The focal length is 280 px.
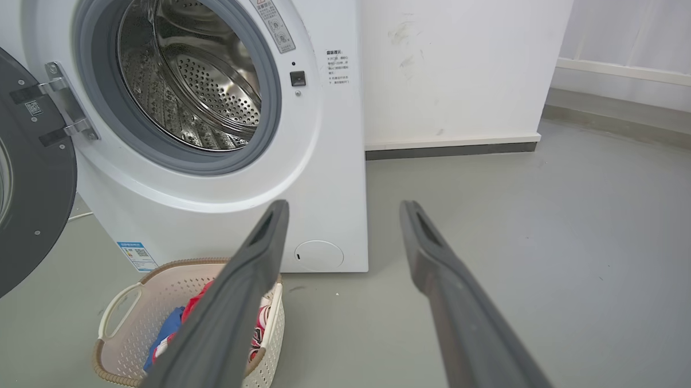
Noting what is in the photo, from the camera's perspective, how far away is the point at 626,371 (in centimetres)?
49.3

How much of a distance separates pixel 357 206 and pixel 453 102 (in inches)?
26.69

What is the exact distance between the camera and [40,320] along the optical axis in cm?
66.4

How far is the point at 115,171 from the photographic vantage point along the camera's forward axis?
547 mm

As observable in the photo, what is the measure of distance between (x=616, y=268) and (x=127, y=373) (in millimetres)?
1046

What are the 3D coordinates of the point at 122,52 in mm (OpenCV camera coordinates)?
(-419, -265, 511)

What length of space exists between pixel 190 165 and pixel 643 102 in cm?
183.6

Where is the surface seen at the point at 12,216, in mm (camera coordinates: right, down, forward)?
(-524, 36, 411)

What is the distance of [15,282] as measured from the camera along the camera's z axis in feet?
1.429

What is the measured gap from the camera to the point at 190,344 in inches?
2.34

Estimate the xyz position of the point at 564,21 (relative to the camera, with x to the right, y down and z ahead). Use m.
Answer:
(0.660, -0.522, 0.849)

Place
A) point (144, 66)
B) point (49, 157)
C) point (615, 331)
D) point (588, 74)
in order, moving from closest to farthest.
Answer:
point (49, 157) < point (615, 331) < point (144, 66) < point (588, 74)

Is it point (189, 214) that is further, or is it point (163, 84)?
point (163, 84)

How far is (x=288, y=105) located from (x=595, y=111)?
56.59 inches

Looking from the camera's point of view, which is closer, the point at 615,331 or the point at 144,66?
the point at 615,331

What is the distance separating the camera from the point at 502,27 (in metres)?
0.873

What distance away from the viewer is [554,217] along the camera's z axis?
2.694 ft

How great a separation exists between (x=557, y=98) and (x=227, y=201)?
1.548 metres

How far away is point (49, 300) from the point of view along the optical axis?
711 mm

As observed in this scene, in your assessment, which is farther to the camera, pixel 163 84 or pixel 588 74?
pixel 588 74

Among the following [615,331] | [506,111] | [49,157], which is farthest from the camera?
[506,111]

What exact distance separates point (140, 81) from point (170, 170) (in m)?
0.323

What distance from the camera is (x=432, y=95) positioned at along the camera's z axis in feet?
3.300
